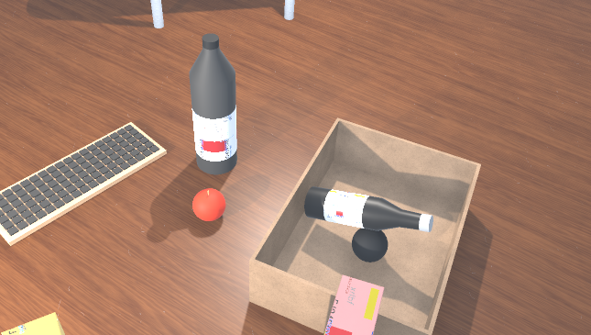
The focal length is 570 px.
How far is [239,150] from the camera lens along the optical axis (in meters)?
1.272

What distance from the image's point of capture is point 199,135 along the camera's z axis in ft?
3.768

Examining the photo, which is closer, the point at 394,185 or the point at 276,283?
the point at 276,283

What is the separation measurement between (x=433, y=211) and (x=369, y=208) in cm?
22.2

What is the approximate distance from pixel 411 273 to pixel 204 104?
50.1cm

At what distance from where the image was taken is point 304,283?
0.895m

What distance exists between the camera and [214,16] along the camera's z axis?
1.665 meters

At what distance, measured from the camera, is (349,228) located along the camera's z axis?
1.129 metres

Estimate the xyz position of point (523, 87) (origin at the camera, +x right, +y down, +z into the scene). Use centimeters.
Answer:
(60.2, -21.1, 150.1)

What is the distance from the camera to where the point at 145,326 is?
0.959 meters

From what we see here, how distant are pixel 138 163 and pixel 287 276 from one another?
0.474m

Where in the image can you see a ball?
[369,244]

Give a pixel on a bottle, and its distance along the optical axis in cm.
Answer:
(213,108), 108.6 cm

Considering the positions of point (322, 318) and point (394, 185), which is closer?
point (322, 318)

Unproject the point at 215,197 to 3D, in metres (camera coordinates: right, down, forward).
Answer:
(-0.153, 0.058, 1.093)

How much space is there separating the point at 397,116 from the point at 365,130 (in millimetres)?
250

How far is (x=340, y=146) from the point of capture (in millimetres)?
1224

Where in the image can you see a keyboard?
(69,183)

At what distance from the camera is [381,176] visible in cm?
123.1
